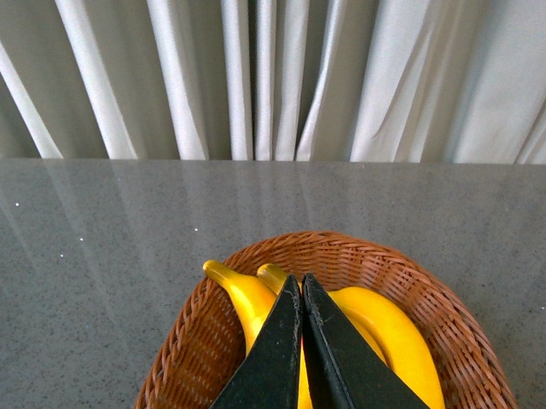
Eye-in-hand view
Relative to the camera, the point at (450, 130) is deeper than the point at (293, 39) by 11.1cm.
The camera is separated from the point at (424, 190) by 54.0cm.
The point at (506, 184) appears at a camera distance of 55.4cm.
